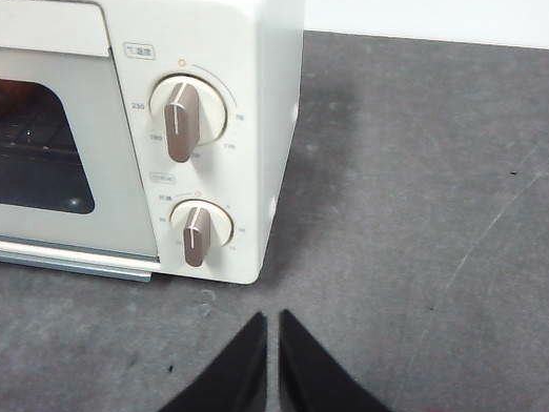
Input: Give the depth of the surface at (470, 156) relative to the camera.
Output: 0.462 m
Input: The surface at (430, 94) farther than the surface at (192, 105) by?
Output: 0.337 m
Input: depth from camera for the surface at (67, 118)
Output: 0.240 m
